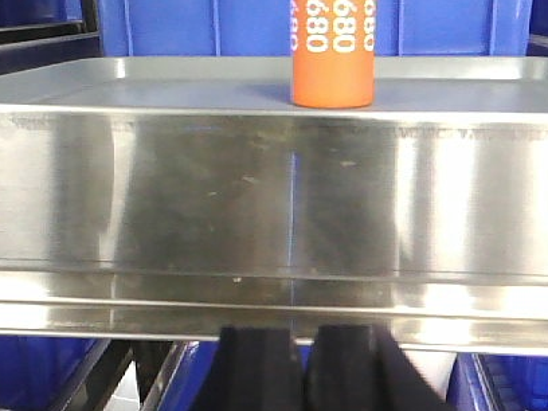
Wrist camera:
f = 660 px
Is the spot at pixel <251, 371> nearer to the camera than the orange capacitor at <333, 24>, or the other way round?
The spot at pixel <251, 371>.

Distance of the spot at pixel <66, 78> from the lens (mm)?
450 mm.

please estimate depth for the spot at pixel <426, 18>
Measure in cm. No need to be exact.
49 cm.

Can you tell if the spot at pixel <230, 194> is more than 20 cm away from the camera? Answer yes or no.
Yes.

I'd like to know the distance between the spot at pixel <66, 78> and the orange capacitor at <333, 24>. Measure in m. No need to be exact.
0.20 m.

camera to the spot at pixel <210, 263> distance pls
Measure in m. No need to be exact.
0.27 m.

